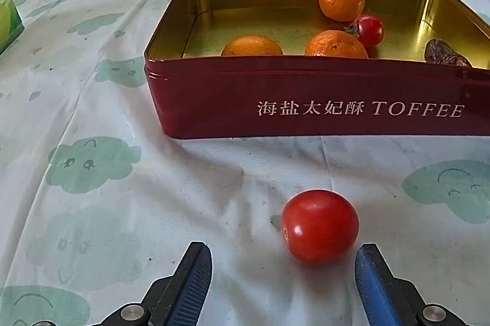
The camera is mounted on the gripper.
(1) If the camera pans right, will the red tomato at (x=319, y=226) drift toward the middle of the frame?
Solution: yes
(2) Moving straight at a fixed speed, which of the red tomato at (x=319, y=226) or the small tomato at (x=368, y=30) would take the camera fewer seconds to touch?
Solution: the red tomato
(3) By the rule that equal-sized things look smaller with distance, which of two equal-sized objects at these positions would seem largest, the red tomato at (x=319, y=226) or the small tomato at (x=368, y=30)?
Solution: the red tomato
